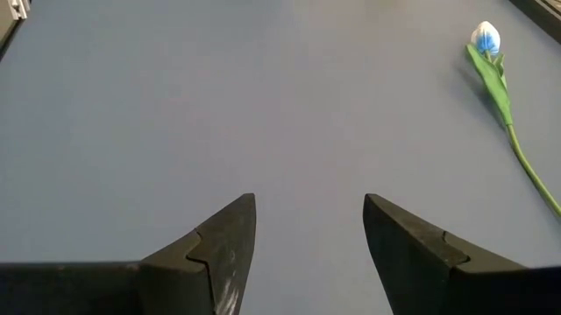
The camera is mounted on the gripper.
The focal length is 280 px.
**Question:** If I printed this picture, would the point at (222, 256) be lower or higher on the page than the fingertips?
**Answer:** In the picture, the point at (222, 256) appears lower than the fingertips.

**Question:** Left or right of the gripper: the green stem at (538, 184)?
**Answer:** From what I can see, right.

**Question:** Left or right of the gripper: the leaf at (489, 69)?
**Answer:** From what I can see, right.

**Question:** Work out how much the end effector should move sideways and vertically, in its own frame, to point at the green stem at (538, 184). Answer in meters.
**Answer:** Move 0.217 meters to the right and 0.054 meters down.

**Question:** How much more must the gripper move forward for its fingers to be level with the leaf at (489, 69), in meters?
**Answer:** Roughly 0.231 meters ahead of the tips.

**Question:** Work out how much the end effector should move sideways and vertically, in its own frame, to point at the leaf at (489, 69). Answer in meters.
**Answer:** Aligning the claw with the leaf at (489, 69) in the gripper frame takes 0.217 meters to the right and 0.039 meters up.

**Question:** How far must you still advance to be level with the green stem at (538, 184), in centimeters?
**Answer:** 13.2 centimeters or so.

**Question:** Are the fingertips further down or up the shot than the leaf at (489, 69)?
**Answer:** The fingertips are further down in the shot.

